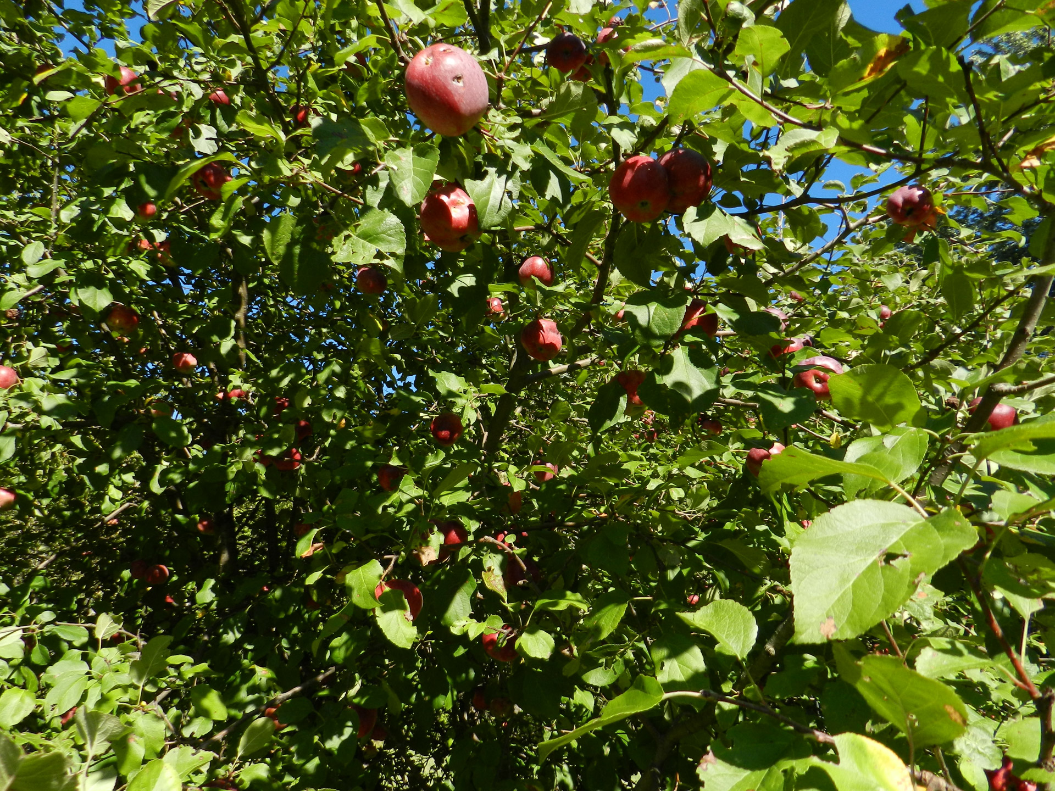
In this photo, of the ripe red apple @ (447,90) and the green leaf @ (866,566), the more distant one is the ripe red apple.
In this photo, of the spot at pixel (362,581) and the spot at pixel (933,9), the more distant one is the spot at pixel (362,581).
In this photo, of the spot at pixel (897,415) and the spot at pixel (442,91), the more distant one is the spot at pixel (442,91).
